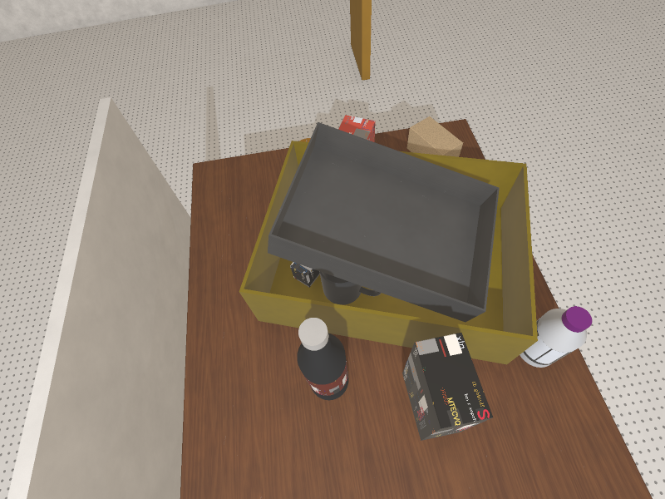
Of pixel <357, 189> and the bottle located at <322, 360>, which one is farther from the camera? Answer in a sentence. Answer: Between the bottle located at <322, 360> and pixel <357, 189>, the object deeper in the scene is pixel <357, 189>.
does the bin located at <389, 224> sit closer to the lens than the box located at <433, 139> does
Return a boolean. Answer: True
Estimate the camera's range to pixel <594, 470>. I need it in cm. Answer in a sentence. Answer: The range from the camera to pixel <594, 470> is 51.4 centimetres.
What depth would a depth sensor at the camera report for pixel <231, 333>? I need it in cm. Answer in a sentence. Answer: The depth of pixel <231, 333> is 64.3 centimetres.
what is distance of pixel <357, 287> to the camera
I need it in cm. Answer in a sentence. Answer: Relative to the camera, pixel <357, 287> sits at a depth of 62.1 centimetres.
